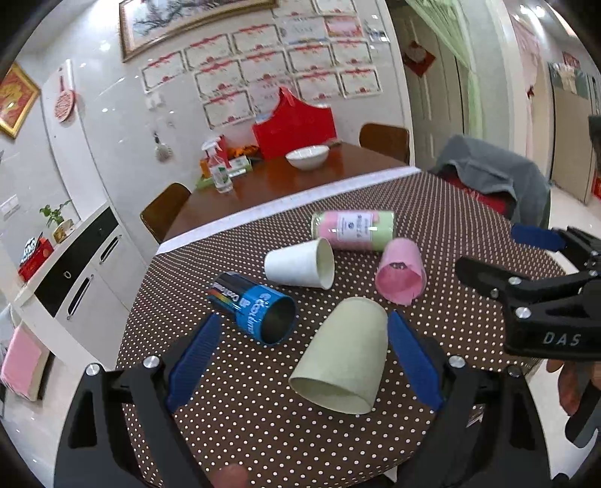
Moving the pink cup @ <401, 278> away from the photo's centre by pulling: which side is the puller on, right or left? right
To correct an aim that landed on the white paper cup @ <307, 263> when the pink cup @ <401, 278> was the target, which way in the image should it move, right or left? right
